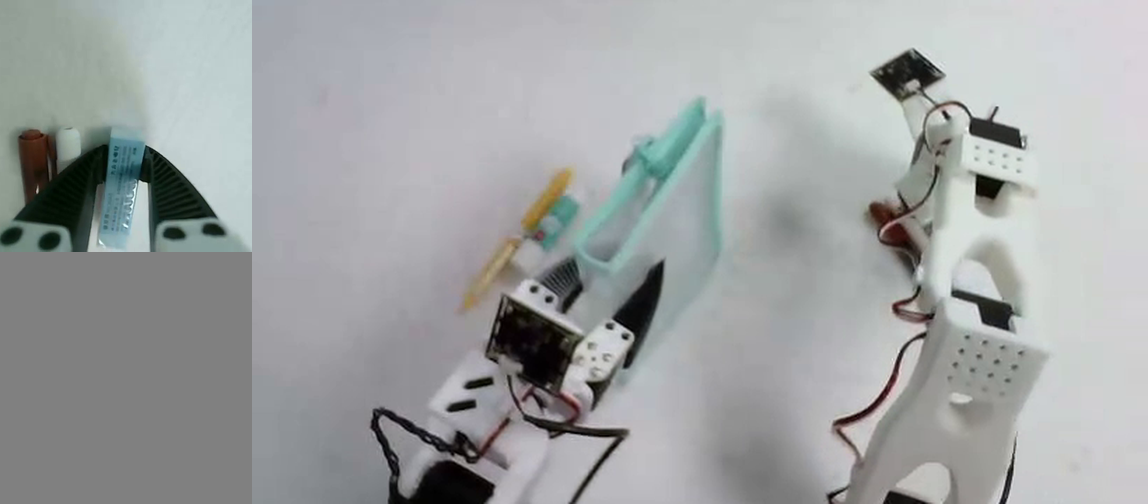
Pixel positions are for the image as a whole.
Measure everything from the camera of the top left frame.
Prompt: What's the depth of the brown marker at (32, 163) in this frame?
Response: 5.2 inches

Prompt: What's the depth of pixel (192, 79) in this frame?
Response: 5.6 inches

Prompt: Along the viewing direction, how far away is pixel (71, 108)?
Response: 5.2 inches

